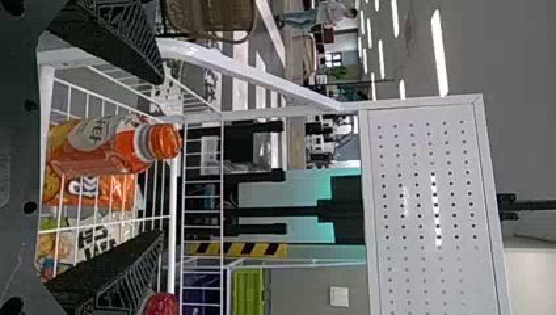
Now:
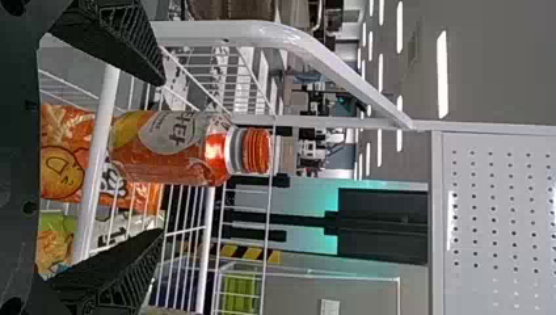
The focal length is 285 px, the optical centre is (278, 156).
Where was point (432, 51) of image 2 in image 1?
[427, 31]
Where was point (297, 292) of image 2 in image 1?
[306, 282]
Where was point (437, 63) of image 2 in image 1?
[433, 43]
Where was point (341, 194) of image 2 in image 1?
[334, 182]
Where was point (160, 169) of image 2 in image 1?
[87, 164]
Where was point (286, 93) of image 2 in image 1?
hidden
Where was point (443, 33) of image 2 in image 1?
[437, 12]
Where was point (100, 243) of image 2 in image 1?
[81, 238]
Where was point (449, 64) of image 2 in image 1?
[445, 43]
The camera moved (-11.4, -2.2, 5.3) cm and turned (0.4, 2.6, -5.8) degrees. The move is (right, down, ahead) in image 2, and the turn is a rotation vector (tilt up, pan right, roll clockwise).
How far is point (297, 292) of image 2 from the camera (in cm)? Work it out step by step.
In image 1: (306, 282)
Lens distortion: small
Without the rotation = (306, 282) rotated by (-0.4, -2.6, 5.8) degrees = (280, 286)
Parallax in x = 280 - 297 = -17 px
Pixels from centre = 280 - 278 = 2 px
Depth = (focal length · move right - pixels from centre · move ahead) / parallax = (285 · (-11.4) - 2 · 5.3) / (-17) = (-3249 - 10.6) / (-17) = -3259.6 / (-17) = 191.7 cm
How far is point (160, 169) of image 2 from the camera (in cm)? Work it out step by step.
In image 1: (87, 164)
Lens distortion: small
Without the rotation = (87, 164) rotated by (-0.4, -2.6, 5.8) degrees = (68, 146)
Parallax in x = 68 - 160 = -92 px
Pixels from centre = 68 - 278 = -210 px
Depth = (focal length · move right - pixels from centre · move ahead) / parallax = (285 · (-11.4) - (-210) · 5.3) / (-92) = (-3249 - (-1113)) / (-92) = -2136 / (-92) = 23.2 cm
